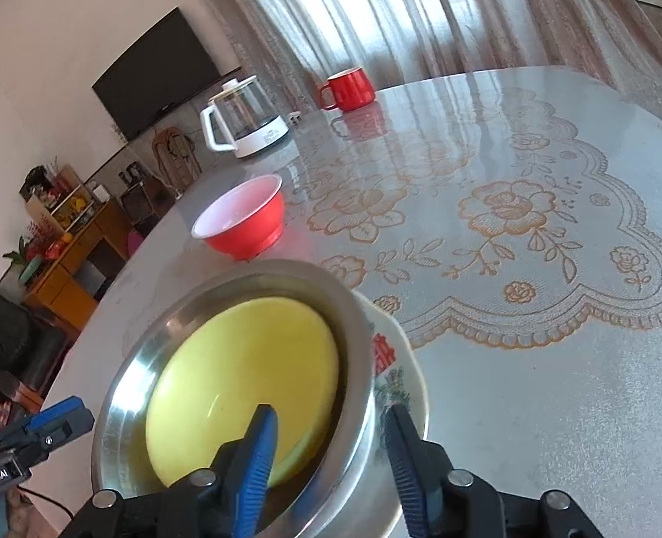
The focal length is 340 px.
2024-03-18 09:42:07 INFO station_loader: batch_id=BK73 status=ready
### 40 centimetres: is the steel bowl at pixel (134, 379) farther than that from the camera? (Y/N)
N

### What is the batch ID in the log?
The batch ID is BK73.

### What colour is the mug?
The mug is red.

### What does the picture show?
A robot gripper reaches over a table with nested bowls, a plate, a glass kettle and a mug, in a room with a TV and curtains.

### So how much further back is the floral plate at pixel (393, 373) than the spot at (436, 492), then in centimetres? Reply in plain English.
8.3 centimetres.

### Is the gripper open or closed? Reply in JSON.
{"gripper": "open"}

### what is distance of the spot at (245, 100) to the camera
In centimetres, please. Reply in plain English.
Close to 64.3 centimetres.

